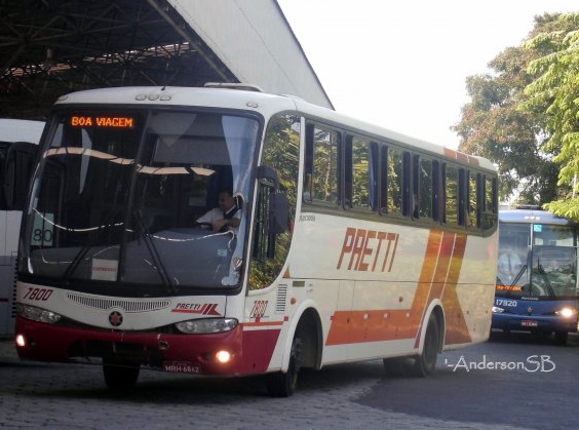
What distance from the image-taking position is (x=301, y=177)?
1380 centimetres

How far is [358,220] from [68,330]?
14.6 ft

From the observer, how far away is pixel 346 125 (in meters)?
15.3

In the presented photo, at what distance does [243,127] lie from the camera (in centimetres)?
1275

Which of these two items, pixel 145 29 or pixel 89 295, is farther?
pixel 145 29

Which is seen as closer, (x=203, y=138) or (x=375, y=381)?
(x=203, y=138)

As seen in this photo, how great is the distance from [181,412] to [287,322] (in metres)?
2.02

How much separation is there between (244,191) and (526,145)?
4419cm

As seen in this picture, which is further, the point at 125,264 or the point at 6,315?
the point at 6,315

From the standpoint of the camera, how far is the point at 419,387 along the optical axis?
16.5m

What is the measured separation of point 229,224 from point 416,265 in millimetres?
5885

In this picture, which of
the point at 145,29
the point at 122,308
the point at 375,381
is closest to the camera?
the point at 122,308

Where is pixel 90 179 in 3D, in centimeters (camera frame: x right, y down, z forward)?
(-196, -35, 1272)

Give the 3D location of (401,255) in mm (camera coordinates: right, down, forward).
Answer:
(1500, 534, 17187)

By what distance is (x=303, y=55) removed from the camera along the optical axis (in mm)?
40371

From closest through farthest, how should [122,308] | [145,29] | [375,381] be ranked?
[122,308]
[375,381]
[145,29]

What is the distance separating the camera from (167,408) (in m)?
12.1

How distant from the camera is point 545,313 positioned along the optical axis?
30477 mm

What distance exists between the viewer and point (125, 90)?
13.3 m

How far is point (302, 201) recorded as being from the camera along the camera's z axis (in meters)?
13.8

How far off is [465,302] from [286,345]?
7.31 metres

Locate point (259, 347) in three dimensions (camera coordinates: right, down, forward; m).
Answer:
(-0.30, 1.31, 12.76)

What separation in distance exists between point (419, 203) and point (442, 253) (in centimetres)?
135
